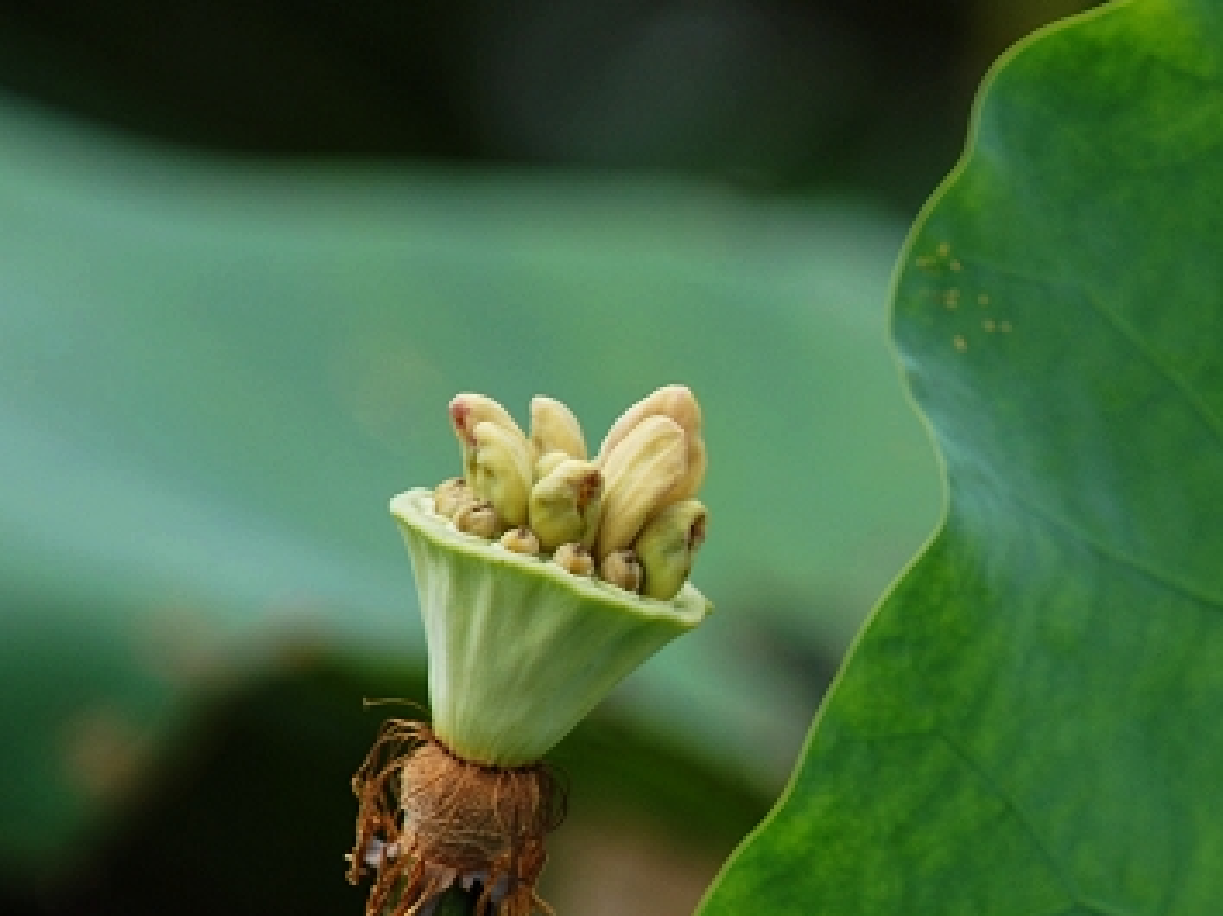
Looking at this photo, what's the depth of the lotus seed pod near (523, 637)?
53.3 centimeters
From the camera, how far is the point at (640, 603)?
53.3 centimeters
Find the distance between the point at (1200, 765) and the camera.
60.7 centimeters
